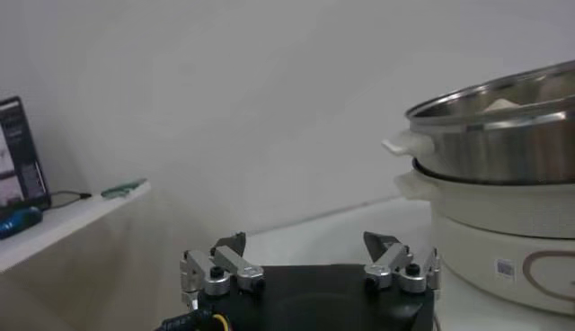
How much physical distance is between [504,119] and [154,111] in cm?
66.7

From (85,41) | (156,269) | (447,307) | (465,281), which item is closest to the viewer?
(447,307)

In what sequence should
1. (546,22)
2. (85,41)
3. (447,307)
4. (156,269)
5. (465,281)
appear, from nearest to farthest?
(447,307) → (465,281) → (546,22) → (85,41) → (156,269)

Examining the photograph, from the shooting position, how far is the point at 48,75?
67.8 cm

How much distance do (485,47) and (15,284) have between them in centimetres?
131.2

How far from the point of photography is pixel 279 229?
28.15 inches

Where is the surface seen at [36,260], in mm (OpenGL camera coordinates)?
(-682, -246, -784)

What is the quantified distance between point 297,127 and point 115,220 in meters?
0.522

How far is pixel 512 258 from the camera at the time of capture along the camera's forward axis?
29.9 centimetres

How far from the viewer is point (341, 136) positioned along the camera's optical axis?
2.227 ft

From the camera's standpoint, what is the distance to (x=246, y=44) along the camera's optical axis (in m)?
0.645

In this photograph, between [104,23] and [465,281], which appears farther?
[104,23]

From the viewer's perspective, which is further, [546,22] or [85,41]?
[85,41]

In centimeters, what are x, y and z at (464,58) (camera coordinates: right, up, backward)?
(37.2, 23.4, -62.6)

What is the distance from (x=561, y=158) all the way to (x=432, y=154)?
11.9cm

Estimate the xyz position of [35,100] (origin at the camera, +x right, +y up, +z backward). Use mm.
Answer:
(-604, 161, -692)

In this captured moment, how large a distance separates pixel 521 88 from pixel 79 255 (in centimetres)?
104.0

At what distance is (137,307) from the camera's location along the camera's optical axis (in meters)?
0.800

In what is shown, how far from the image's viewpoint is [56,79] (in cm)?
67.9

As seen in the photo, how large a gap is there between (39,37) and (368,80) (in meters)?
0.745

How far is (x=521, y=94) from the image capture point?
1.521 feet

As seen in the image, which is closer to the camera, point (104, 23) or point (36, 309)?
point (104, 23)

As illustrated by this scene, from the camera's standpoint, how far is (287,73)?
654mm
